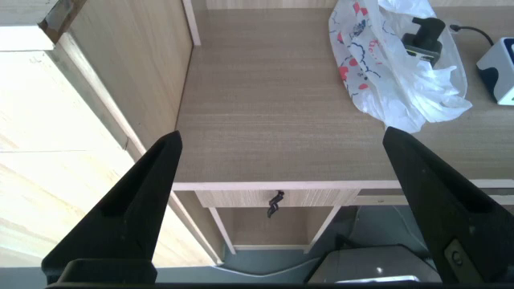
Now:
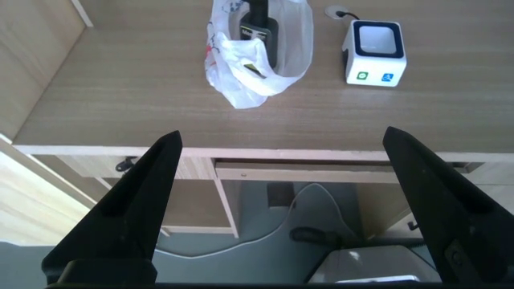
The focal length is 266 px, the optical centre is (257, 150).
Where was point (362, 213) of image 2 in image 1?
hidden
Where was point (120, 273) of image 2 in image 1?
on the gripper
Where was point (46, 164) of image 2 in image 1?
[179, 199]
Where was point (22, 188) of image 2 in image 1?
hidden
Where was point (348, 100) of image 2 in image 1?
[504, 123]
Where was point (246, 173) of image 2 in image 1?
[385, 200]
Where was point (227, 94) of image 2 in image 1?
[389, 120]
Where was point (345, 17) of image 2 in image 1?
[461, 31]
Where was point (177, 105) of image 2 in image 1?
[330, 133]
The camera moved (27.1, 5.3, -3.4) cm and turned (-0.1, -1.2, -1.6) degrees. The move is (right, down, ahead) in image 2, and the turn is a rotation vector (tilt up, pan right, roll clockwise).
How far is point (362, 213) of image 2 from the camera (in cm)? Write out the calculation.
In image 1: hidden, so can't triangulate
Depth by eye ≈ 104.2 cm
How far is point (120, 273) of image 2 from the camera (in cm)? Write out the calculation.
In image 1: it moves with the camera, so can't triangulate
Depth by eye ≈ 6.7 cm
